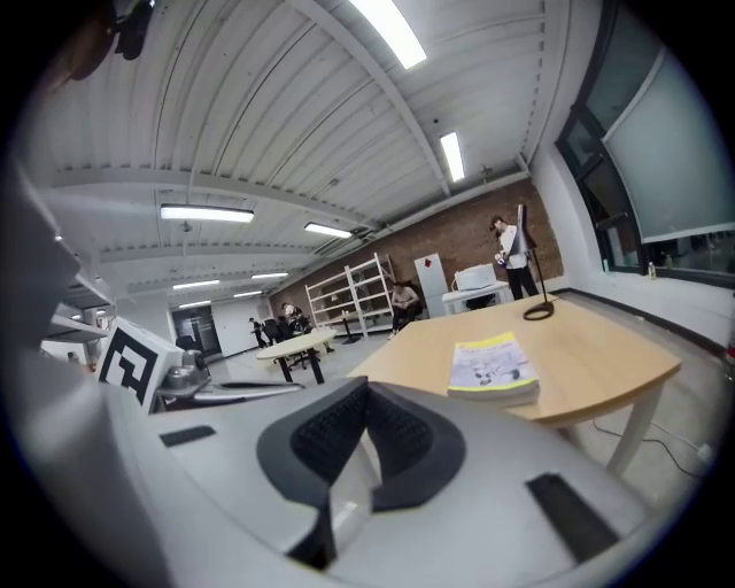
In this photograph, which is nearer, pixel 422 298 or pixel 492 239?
pixel 492 239

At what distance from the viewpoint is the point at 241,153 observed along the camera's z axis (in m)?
1.31

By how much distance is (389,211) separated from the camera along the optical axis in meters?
3.96

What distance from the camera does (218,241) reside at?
276.2 cm

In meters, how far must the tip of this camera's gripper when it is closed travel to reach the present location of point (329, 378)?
2.79

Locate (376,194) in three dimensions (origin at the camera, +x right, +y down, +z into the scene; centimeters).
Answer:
(18.7, -186.1, 303.6)

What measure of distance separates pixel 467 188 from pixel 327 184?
2.99 m

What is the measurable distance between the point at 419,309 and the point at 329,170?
10.318 ft

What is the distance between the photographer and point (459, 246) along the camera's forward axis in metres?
3.54

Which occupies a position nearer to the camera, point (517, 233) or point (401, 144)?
point (517, 233)

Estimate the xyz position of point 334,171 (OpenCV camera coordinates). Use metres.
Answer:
(-0.447, -1.712, 2.144)

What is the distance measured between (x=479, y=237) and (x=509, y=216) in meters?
0.79

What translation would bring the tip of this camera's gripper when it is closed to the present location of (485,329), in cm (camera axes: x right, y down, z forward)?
(56.2, 12.0, 59.9)

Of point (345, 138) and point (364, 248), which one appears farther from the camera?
point (364, 248)

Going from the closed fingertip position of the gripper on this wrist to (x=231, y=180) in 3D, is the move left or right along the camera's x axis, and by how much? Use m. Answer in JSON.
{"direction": "left", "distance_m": 1.627}

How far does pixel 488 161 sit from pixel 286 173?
3.52 meters

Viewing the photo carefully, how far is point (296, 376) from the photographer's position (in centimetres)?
287.1

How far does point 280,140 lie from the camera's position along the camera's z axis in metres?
1.36

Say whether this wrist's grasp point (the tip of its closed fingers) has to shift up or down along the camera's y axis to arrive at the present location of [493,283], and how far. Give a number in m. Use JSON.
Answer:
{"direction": "up", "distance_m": 0.162}

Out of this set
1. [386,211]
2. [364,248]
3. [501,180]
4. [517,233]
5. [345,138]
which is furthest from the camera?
[364,248]

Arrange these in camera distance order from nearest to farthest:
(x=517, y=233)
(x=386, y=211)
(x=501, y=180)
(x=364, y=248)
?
(x=517, y=233) < (x=501, y=180) < (x=386, y=211) < (x=364, y=248)

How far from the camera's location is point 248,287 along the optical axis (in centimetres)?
554.0

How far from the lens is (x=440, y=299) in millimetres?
3377

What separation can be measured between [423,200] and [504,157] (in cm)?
197.8

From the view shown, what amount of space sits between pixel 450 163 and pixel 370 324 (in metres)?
4.38

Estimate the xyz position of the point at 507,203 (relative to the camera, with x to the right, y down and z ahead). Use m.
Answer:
(2.953, -1.855, 2.798)

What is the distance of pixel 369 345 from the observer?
373.2 cm
